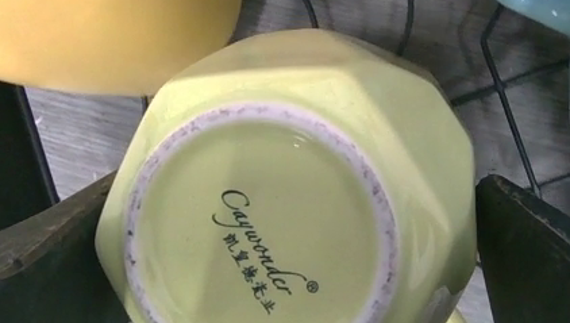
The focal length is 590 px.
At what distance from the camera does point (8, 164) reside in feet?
0.693

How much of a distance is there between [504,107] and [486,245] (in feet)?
0.233

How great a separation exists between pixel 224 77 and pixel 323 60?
17mm

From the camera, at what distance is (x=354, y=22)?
0.725ft

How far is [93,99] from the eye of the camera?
0.259 m

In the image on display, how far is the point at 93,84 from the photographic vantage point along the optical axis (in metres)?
0.177

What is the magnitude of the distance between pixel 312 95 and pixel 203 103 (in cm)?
1.8

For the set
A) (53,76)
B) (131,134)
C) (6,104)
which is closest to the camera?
(53,76)

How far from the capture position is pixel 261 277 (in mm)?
97

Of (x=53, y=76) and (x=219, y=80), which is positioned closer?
(x=219, y=80)

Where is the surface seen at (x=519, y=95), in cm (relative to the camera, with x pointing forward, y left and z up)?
(19.4, -8.0, 2.3)

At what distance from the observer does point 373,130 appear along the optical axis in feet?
0.302

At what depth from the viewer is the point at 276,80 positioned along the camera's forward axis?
0.094m

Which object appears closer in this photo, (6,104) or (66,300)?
(66,300)

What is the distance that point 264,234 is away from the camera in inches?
3.79

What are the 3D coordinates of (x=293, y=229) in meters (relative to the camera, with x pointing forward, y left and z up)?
(0.095, -0.002, -0.011)

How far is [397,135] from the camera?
94 mm

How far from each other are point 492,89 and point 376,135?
0.382ft

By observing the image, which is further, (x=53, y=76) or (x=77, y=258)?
(x=53, y=76)

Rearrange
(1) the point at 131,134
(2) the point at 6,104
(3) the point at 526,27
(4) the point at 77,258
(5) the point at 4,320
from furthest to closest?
1. (1) the point at 131,134
2. (2) the point at 6,104
3. (3) the point at 526,27
4. (4) the point at 77,258
5. (5) the point at 4,320

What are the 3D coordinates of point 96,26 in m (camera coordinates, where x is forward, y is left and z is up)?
(0.145, 0.046, 0.034)

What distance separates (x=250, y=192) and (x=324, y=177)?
1.2 centimetres

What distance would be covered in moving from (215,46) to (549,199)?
127mm
